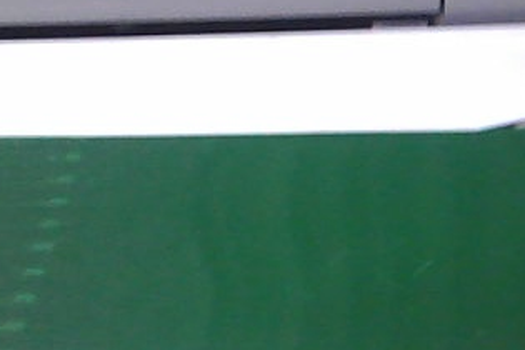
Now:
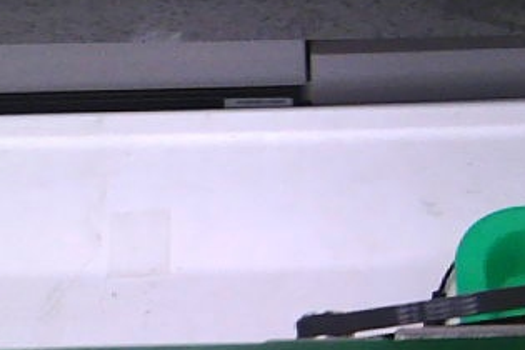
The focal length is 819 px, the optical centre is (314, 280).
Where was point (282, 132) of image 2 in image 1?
[420, 44]
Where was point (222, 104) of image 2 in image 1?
[371, 25]
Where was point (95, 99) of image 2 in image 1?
[272, 25]
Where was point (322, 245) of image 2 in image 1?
[453, 118]
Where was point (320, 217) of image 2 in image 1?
[451, 100]
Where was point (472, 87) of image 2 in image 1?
out of view
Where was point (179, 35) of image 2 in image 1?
out of view
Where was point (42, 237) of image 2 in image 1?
[234, 112]
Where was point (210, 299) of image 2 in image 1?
hidden
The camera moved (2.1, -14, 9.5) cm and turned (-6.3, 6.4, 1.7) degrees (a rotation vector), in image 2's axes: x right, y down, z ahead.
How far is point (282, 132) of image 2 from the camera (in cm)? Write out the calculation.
Match in image 1: (420, 44)
Lens distortion: small
Corrected for the turn = (420, 44) rotated by (6.3, -6.4, -1.7) degrees = (322, -57)
Parallax in y = -57 - 132 = -189 px
Pixels from centre = -57 - 280 = -337 px
Depth = (focal length * move down - pixels from centre * move ahead) / parallax = (819 * (-14) - (-337) * 9.5) / (-189) = (-11466 - (-3201.5)) / (-189) = -8264.5 / (-189) = 43.7 cm
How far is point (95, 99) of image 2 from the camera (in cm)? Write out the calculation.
Match in image 1: (272, 25)
Lens distortion: small
Corrected for the turn = (272, 25) rotated by (6.3, -6.4, -1.7) degrees = (166, -79)
Parallax in y = -79 - 99 = -178 px
Pixels from centre = -79 - 280 = -359 px
Depth = (focal length * move down - pixels from centre * move ahead) / parallax = (819 * (-14) - (-359) * 9.5) / (-178) = (-11466 - (-3410.5)) / (-178) = -8055.5 / (-178) = 45.3 cm
